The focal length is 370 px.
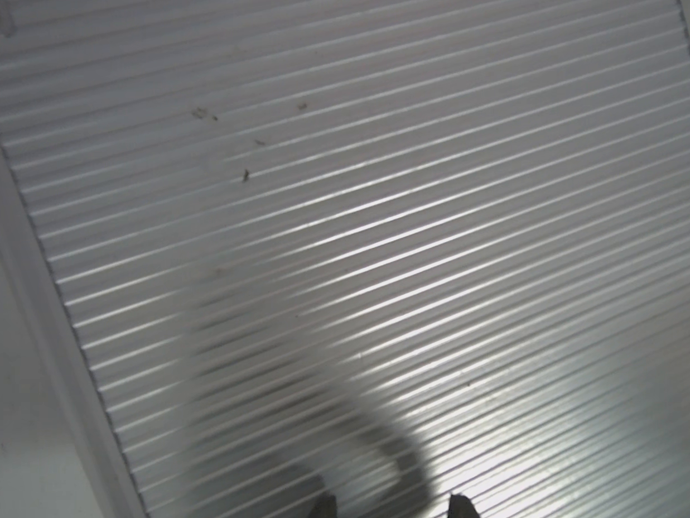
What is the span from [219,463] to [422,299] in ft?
0.23

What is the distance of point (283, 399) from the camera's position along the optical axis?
0.326 feet

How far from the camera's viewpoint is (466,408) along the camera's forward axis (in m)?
0.11

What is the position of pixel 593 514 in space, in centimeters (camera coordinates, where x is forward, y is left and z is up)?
(11.4, -8.1, -7.8)

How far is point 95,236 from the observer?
0.09 m

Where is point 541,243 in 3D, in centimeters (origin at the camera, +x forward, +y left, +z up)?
(11.5, -6.1, 0.4)

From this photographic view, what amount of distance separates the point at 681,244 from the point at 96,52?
0.18m

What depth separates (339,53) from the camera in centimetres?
10.7

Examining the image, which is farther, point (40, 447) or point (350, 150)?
point (40, 447)

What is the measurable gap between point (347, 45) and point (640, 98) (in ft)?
0.32

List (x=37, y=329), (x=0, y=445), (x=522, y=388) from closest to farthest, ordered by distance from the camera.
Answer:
(x=37, y=329) → (x=522, y=388) → (x=0, y=445)

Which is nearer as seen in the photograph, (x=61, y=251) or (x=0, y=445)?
(x=61, y=251)

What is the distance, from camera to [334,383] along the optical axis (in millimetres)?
102

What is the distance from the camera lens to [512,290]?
112 mm

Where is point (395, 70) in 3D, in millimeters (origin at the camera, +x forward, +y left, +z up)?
(109, -15, 50)

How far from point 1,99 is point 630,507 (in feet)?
0.69

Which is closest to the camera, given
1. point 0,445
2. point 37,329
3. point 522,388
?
point 37,329

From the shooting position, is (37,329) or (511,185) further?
(511,185)

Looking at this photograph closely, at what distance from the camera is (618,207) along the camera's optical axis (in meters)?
0.12

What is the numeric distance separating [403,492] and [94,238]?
0.10 m

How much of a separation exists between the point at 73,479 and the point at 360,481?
11.1 centimetres

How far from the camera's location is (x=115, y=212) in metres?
0.09

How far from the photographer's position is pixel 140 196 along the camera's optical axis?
3.72 inches
